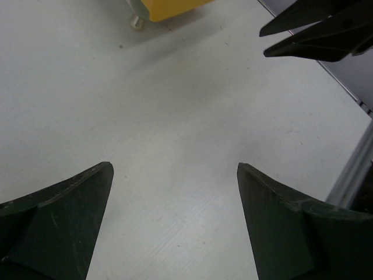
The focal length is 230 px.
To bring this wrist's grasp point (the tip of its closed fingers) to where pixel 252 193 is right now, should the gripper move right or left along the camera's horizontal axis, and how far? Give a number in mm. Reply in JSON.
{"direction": "right", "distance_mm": 42}

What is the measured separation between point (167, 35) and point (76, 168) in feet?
1.011

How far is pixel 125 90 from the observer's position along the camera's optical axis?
1.291ft

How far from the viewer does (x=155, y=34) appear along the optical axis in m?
0.450

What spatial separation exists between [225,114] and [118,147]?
210mm

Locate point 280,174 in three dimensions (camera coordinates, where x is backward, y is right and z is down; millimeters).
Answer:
(-434, 186, 62)

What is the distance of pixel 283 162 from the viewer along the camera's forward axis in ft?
1.460

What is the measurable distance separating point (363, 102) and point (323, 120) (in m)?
0.203

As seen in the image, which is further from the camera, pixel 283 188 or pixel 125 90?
pixel 125 90

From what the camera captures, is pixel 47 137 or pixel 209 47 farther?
pixel 209 47

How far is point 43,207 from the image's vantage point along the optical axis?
7.8 cm

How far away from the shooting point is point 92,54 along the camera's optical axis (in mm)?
396

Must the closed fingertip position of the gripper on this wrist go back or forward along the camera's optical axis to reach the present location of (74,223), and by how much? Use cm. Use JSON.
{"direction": "back", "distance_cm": 5.0}

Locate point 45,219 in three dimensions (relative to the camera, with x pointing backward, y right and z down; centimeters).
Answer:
(-7.9, -4.8, 2.7)

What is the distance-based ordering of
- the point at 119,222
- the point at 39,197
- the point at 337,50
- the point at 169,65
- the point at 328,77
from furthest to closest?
1. the point at 328,77
2. the point at 169,65
3. the point at 119,222
4. the point at 337,50
5. the point at 39,197

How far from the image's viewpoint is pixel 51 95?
353mm

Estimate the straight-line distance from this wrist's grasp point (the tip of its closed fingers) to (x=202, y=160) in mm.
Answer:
250

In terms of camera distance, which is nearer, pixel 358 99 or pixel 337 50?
pixel 337 50

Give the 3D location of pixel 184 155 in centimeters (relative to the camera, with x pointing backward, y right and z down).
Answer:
(-38.8, 0.3, 2.3)

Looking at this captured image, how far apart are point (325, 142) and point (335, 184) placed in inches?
3.60

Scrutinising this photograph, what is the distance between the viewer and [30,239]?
0.072 m

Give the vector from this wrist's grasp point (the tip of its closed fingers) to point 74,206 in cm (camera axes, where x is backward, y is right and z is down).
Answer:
(5.0, -4.2, 1.1)

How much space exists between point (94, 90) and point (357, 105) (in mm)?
616

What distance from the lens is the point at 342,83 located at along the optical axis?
1.962ft

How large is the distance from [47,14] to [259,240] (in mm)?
477

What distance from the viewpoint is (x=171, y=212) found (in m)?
0.353

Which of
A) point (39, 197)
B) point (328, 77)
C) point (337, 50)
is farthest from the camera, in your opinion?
point (328, 77)
